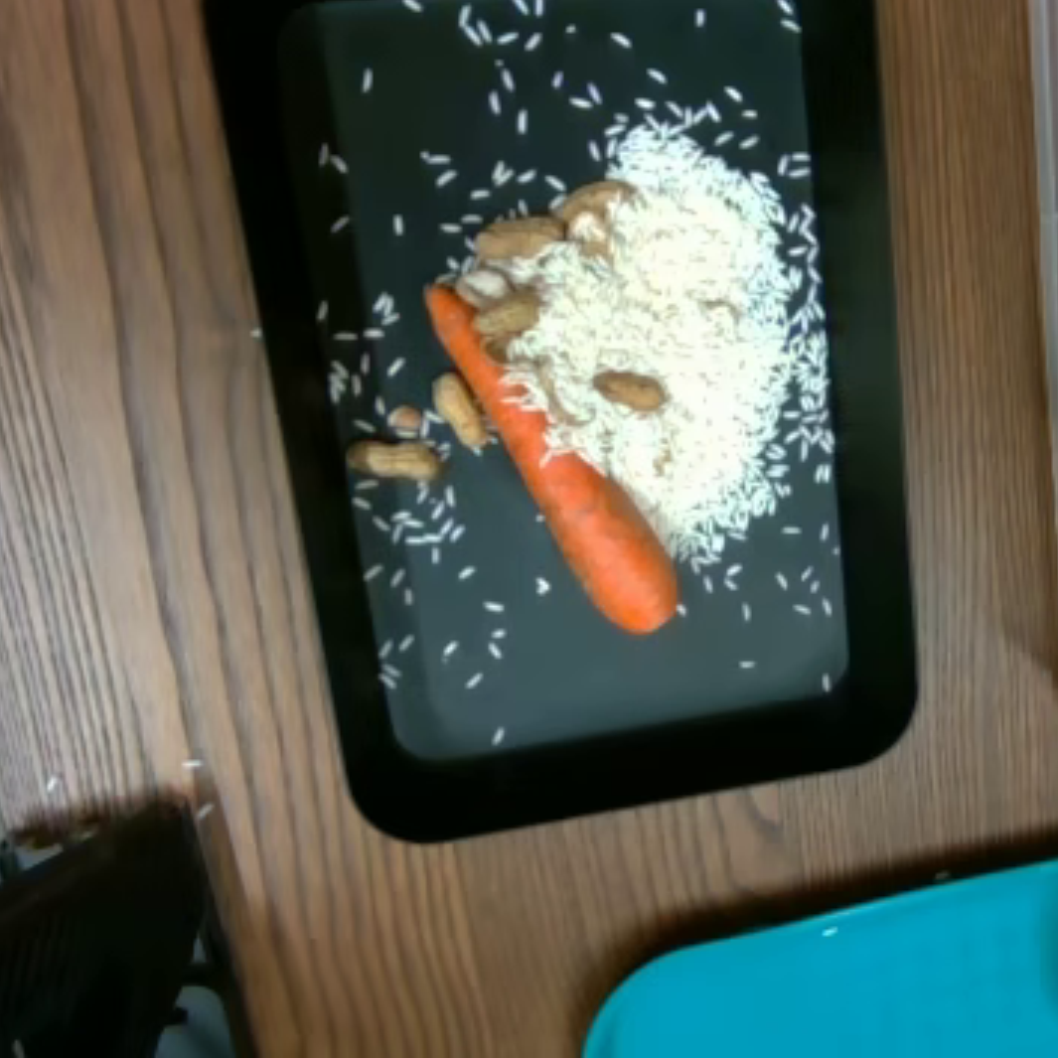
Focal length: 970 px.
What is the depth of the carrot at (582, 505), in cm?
30.7
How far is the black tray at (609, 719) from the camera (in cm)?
32.2
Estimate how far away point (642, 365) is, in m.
0.307
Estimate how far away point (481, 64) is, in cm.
29.8
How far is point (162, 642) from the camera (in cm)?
31.5
